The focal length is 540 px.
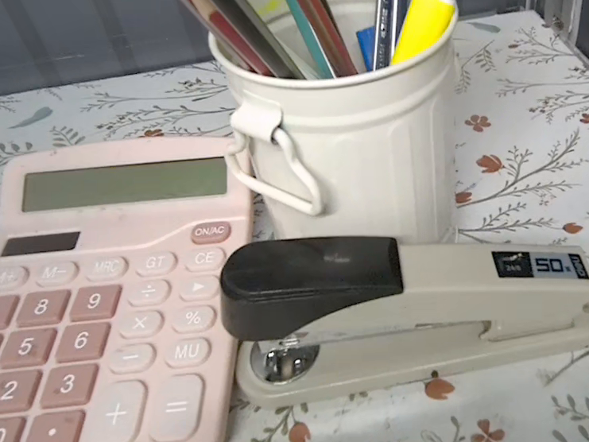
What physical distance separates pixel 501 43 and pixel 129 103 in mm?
275

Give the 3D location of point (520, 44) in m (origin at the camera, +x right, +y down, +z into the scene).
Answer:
(0.175, -0.129, 0.383)

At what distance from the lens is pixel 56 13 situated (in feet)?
1.488

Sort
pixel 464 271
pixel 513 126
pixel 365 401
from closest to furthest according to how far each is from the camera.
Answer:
pixel 464 271 → pixel 365 401 → pixel 513 126

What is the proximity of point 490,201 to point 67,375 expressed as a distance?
205mm

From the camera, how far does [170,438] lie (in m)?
0.216

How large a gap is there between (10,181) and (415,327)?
0.211 m

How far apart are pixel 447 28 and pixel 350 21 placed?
0.074 m

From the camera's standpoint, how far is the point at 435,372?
0.217 meters

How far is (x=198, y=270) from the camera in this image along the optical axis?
25.7cm

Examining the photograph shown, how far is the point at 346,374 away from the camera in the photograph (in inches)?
8.74

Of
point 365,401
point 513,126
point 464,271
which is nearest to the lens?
point 464,271

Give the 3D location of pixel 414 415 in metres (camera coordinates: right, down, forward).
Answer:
(0.048, 0.072, 0.210)

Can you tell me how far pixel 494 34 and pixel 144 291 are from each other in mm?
311

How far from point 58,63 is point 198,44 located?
0.340ft

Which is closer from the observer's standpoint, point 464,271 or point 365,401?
point 464,271

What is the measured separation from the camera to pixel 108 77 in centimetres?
48.9

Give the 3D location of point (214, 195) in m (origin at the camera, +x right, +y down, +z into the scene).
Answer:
(-0.035, -0.012, 0.278)

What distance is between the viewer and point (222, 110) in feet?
1.284

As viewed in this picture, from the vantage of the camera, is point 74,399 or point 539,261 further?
point 74,399

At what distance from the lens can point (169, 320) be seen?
246 millimetres

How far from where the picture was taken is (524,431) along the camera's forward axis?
0.193 m
